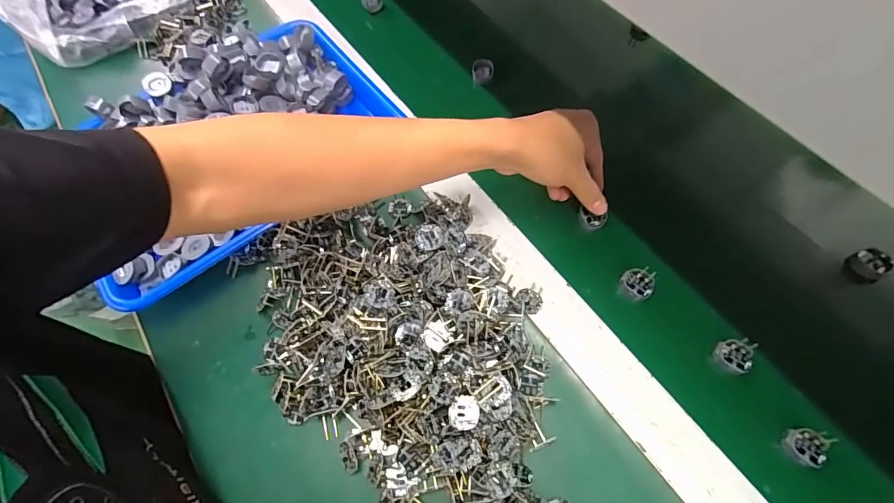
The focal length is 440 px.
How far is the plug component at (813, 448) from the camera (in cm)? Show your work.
Edges: (782, 436), (827, 459)
Actual span ≈ 4.0 cm
Apparent span = √((827 − 782)² + (459 − 436)²) = 51 px
Distance from the camera = focal length × actual span / apparent span = 440 × 4.0 / 51 = 34.5 cm
